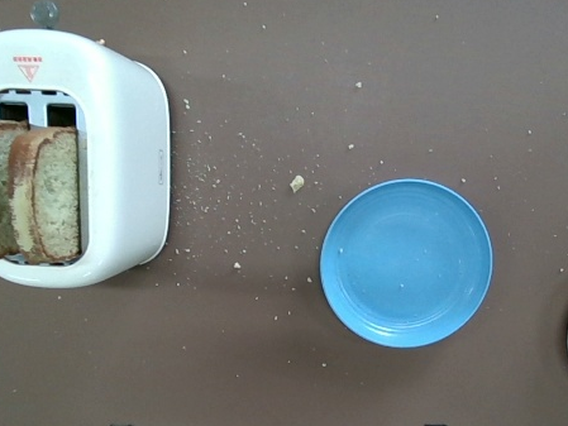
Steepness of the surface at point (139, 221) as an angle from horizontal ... 89 deg
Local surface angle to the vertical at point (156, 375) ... 90 deg
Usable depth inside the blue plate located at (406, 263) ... 0.018 m
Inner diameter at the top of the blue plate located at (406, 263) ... 0.185 m
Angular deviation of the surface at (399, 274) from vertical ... 90 deg
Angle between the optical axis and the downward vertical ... 7 deg
